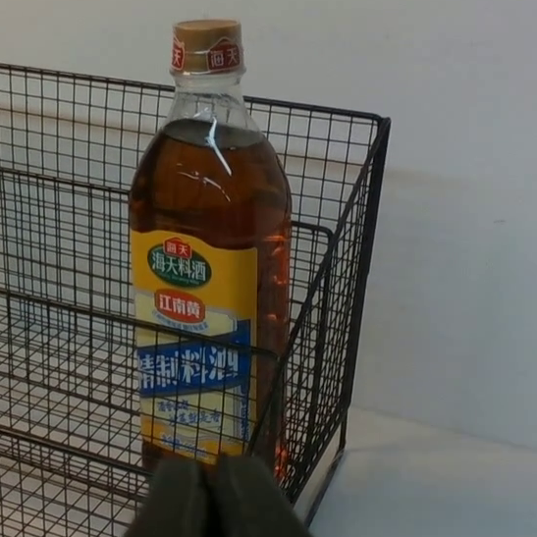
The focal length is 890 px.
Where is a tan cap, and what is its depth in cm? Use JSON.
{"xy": [204, 38], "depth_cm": 42.4}
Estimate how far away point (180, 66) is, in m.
0.438
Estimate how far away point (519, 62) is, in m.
0.541
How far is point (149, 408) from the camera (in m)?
0.513
